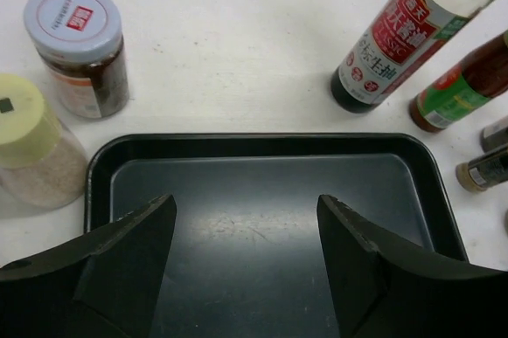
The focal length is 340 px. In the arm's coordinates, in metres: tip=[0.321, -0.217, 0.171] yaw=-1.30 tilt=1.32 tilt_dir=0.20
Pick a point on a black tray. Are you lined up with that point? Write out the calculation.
Black tray: at (246, 301)
Where the gripper would land if lowered straight down: (198, 259)
Gap right in the image ≈ 0.042 m
Gap up in the image ≈ -0.032 m
Image right, in the arm's axes = (cos(yaw), sin(yaw)) = (cos(-1.30), sin(-1.30)) = (0.267, -0.964)
Image up, in the arm's axes = (-sin(yaw), cos(yaw)) = (0.964, 0.267)
Move = gap right × image right + gap up × image up = 0.042 × (0.267, -0.964) + (-0.032) × (0.964, 0.267) = (-0.020, -0.049) m
New position = tip + move = (0.321, -0.217) + (-0.020, -0.049) = (0.301, -0.266) m
Length of the move = √((-0.020)² + (-0.049)²) = 0.053 m
Lined up (within 0.02 m)? 0.053 ≥ 0.02, so no
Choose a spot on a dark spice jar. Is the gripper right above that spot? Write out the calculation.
Dark spice jar: at (73, 20)
Where the gripper would land if lowered straight down: (198, 259)
Gap right in the image ≈ -0.109 m
Gap up in the image ≈ 0.140 m
Image right, in the arm's axes = (cos(yaw), sin(yaw)) = (cos(-1.30), sin(-1.30)) = (0.267, -0.964)
Image up, in the arm's axes = (-sin(yaw), cos(yaw)) = (0.964, 0.267)
Move = gap right × image right + gap up × image up = -0.109 × (0.267, -0.964) + 0.140 × (0.964, 0.267) = (0.106, 0.142) m
New position = tip + move = (0.321, -0.217) + (0.106, 0.142) = (0.427, -0.075) m
Length of the move = √(0.106² + 0.142²) = 0.177 m
Lined up (within 0.02 m)? 0.177 ≥ 0.02, so no
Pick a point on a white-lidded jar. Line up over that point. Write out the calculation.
White-lidded jar: at (36, 159)
Where the gripper would land if lowered straight down: (198, 259)
Gap right in the image ≈ -0.113 m
Gap up in the image ≈ 0.042 m
Image right, in the arm's axes = (cos(yaw), sin(yaw)) = (cos(-1.30), sin(-1.30)) = (0.267, -0.964)
Image up, in the arm's axes = (-sin(yaw), cos(yaw)) = (0.964, 0.267)
Move = gap right × image right + gap up × image up = -0.113 × (0.267, -0.964) + 0.042 × (0.964, 0.267) = (0.010, 0.120) m
New position = tip + move = (0.321, -0.217) + (0.010, 0.120) = (0.331, -0.097) m
Length of the move = √(0.010² + 0.120²) = 0.120 m
Lined up to begin with (within 0.02 m)? 0.120 ≥ 0.02, so no
